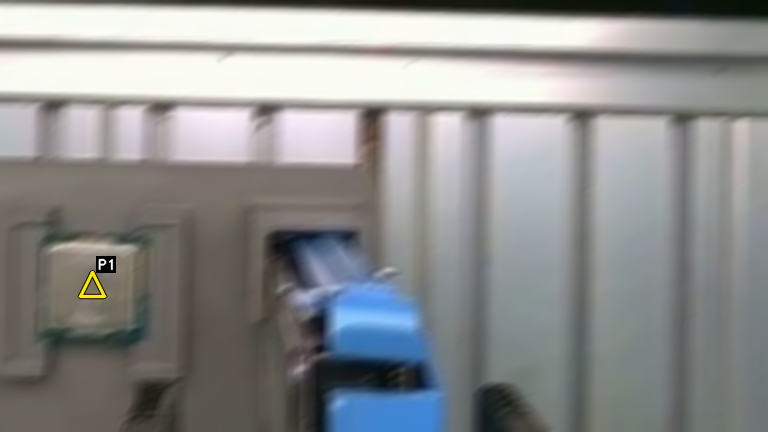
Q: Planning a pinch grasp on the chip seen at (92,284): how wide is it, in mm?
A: 36
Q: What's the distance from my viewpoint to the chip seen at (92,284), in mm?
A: 276
